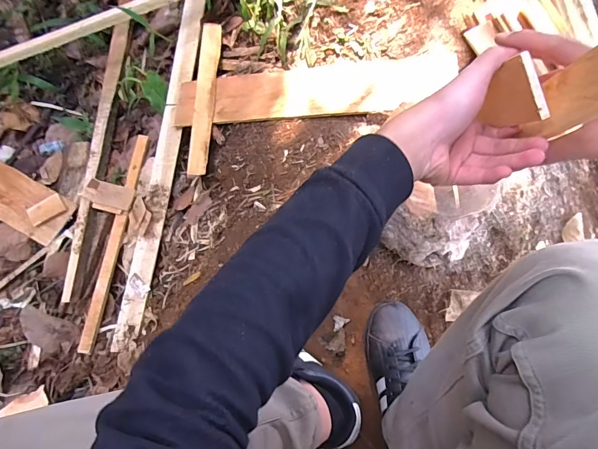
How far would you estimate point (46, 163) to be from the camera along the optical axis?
33.65 inches

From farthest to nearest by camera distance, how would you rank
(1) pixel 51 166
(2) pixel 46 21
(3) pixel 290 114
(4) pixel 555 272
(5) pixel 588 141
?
(2) pixel 46 21, (1) pixel 51 166, (3) pixel 290 114, (5) pixel 588 141, (4) pixel 555 272

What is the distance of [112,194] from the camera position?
0.782 m

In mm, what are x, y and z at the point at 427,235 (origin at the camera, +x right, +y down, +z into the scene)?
(167, 15, 499)

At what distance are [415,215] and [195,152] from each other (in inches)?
17.53

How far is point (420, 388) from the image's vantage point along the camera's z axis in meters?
0.443

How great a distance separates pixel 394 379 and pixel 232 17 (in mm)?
834

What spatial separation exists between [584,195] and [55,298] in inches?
42.77

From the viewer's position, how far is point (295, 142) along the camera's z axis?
699mm

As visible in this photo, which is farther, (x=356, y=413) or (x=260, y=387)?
(x=356, y=413)

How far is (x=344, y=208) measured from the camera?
258 millimetres

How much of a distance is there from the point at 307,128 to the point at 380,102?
0.137 m

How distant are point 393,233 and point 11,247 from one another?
0.754m

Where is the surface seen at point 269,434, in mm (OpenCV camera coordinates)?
(-32, 223, 408)

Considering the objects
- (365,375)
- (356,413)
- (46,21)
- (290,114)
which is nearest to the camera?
(356,413)

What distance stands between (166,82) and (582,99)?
0.796m

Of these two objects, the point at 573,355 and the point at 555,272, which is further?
the point at 555,272

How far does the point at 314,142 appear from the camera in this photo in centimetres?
69.1

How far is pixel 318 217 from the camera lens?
252 millimetres

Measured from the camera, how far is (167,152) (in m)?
0.800

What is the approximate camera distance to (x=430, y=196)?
0.489m

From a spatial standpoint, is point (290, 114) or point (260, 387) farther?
point (290, 114)

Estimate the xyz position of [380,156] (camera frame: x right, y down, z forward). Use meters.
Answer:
(0.059, -0.049, 0.277)
